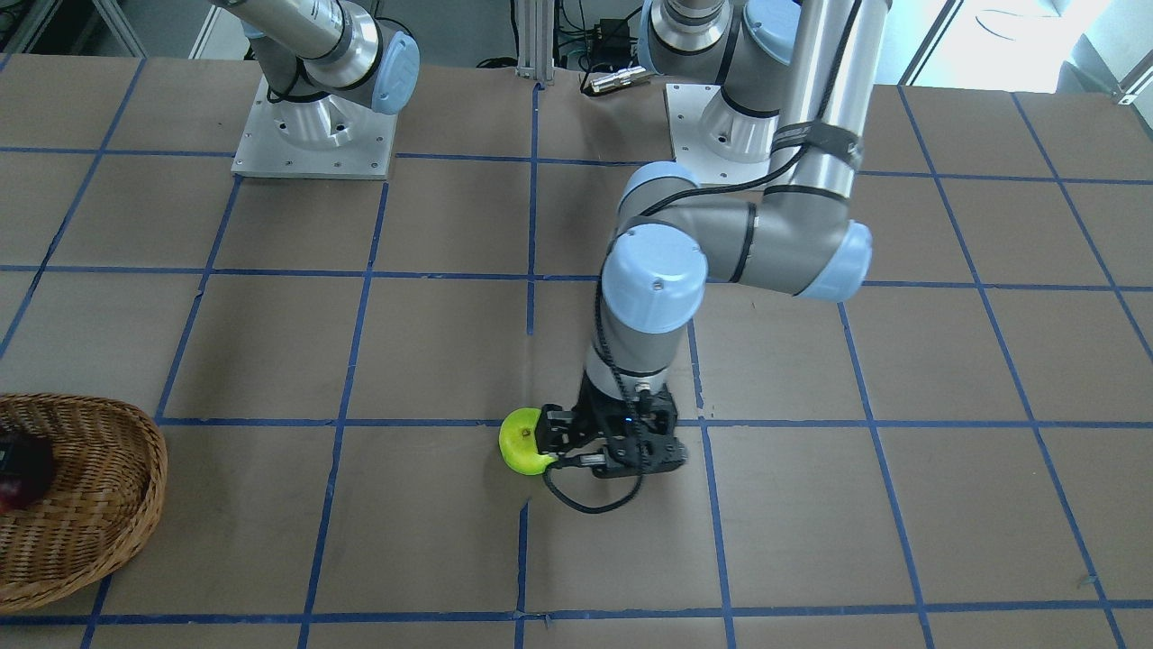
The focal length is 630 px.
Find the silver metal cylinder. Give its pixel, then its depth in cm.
(621, 77), 117.8 cm
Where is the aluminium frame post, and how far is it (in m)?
(535, 18), 1.088 m
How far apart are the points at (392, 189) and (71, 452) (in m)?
0.568
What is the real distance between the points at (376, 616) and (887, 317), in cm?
82.3
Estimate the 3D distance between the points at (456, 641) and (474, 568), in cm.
8.0
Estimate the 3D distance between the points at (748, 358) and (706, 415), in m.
0.116
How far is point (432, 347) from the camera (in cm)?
90.4
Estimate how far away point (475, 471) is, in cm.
81.6
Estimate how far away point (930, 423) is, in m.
0.877
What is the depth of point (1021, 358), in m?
0.940
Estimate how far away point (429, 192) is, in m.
1.043
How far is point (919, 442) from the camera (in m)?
0.865
